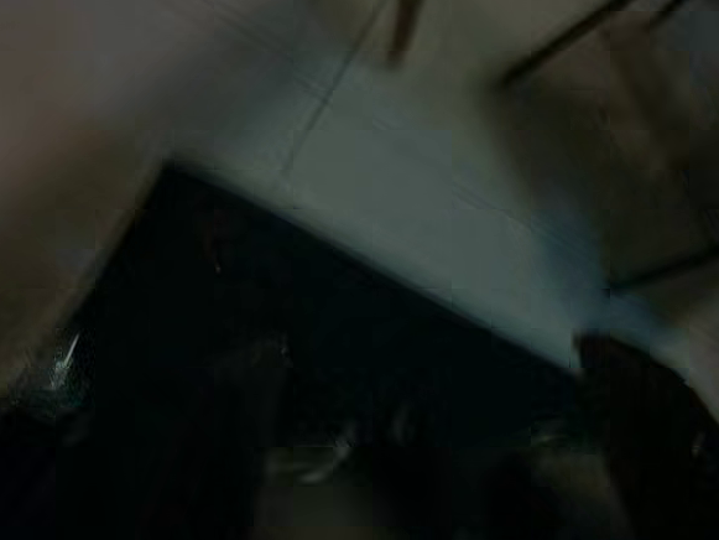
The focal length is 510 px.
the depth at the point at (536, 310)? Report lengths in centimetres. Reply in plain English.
84.1 centimeters from the camera.
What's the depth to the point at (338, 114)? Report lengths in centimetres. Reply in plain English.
Depth: 80.0 centimeters.
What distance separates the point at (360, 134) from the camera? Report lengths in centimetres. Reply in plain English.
The point at (360, 134) sits about 80.3 centimeters away.
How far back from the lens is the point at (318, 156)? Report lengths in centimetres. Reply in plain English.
78.0 centimeters.
